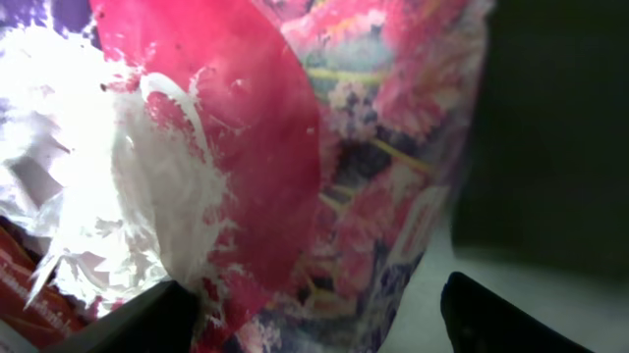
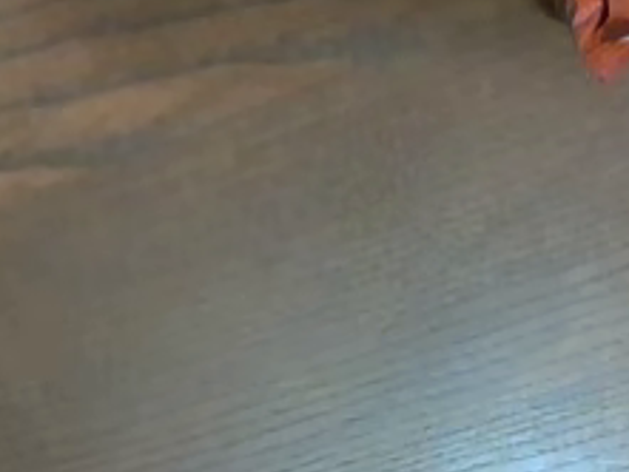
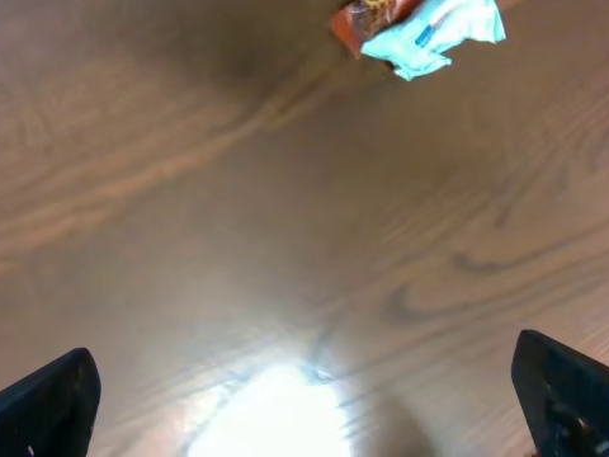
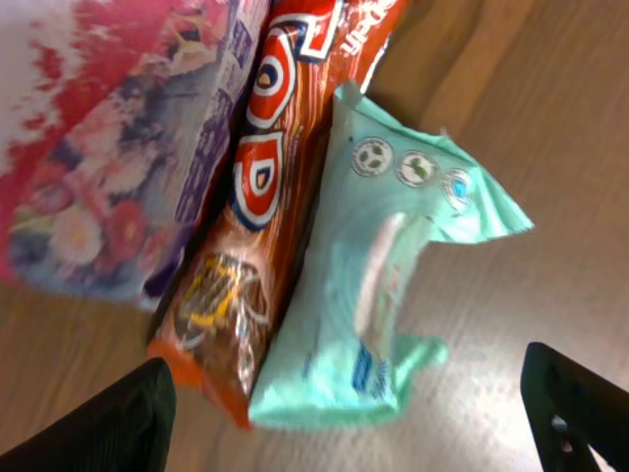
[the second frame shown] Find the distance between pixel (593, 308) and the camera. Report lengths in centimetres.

26.6 cm

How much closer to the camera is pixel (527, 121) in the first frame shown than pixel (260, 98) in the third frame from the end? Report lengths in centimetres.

18.1 cm

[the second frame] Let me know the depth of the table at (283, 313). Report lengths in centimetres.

27.3 cm

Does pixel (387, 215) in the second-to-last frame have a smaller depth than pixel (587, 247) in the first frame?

No

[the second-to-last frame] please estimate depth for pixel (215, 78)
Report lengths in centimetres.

37.0 cm

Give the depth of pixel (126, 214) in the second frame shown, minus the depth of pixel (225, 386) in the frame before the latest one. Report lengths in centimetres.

-8.7 cm

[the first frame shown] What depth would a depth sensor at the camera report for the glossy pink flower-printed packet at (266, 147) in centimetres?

5.2 cm

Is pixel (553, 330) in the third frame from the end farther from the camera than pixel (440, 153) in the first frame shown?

Yes

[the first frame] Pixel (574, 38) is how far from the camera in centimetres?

8.2 cm

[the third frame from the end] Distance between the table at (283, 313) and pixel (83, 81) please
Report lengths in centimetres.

9.0 cm

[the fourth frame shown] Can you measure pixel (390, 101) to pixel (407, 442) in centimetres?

14.9 cm

